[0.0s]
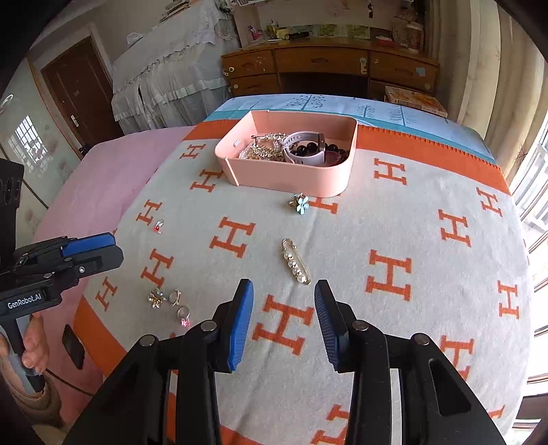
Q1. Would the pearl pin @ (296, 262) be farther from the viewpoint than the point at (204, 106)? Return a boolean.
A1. False

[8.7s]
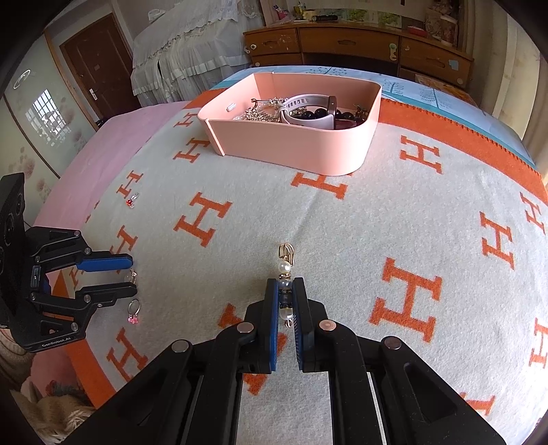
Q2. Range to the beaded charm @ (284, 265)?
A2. 13.4cm

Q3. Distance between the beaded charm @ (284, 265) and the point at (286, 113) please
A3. 13.8cm

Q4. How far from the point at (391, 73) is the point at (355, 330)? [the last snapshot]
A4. 111.6cm

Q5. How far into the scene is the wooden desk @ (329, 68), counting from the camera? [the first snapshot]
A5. 80.1cm

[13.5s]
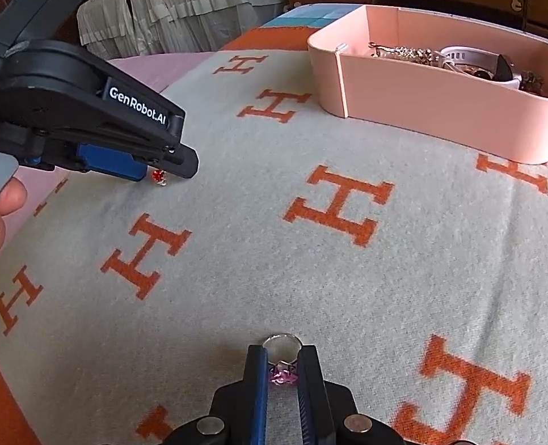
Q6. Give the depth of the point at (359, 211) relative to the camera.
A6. 16.9cm

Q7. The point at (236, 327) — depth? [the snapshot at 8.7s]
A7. 7.9cm

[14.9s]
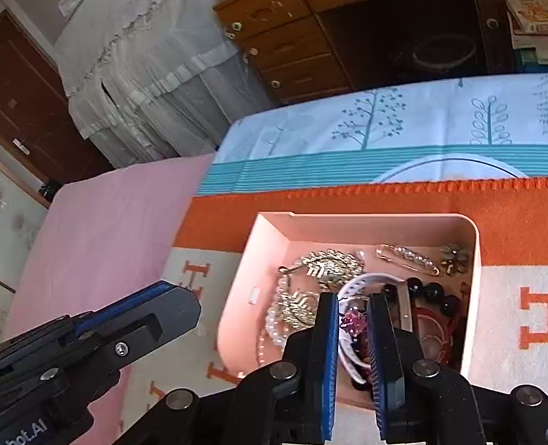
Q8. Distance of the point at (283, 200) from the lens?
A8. 35.6cm

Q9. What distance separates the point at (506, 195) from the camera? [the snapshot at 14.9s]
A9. 21.6cm

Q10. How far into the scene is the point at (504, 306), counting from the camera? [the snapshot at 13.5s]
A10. 11.8cm

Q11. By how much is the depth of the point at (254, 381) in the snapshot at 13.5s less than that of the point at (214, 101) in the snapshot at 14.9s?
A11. 126.5cm

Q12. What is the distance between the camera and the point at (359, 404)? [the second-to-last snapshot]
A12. 11.0cm

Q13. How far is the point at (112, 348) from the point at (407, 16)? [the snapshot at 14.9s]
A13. 125.5cm

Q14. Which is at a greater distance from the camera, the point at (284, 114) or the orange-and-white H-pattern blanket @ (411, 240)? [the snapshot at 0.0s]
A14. The point at (284, 114)

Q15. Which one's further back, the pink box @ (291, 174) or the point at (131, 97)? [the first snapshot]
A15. The point at (131, 97)

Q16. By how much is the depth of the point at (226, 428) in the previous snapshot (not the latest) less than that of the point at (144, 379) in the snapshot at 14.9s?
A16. 27.6cm

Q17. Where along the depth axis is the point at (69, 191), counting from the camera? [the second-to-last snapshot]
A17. 26.4cm

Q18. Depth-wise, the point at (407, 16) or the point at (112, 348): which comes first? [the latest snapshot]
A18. The point at (112, 348)

